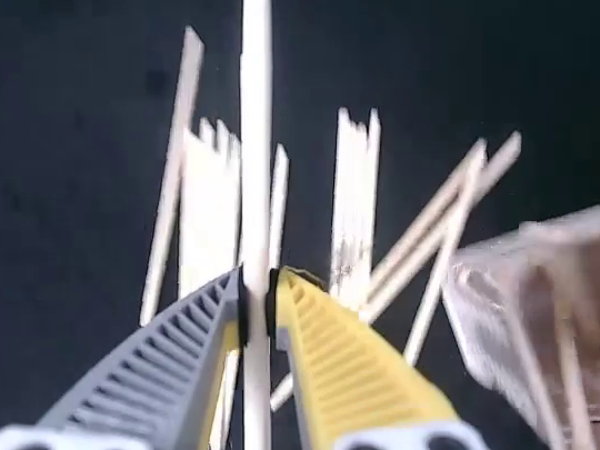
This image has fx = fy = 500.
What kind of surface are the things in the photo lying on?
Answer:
They are lying on a plain, very dark surface.
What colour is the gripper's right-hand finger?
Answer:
Yellow
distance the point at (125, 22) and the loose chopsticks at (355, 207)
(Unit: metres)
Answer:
0.207
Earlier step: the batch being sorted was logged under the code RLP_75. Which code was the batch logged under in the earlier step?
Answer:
The batch was logged under the code RLP_75.
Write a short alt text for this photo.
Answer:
A two-fingered gripper holds a thin pale stick above more sticks scattered below it.
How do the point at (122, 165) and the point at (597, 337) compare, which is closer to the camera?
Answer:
point at (597, 337)
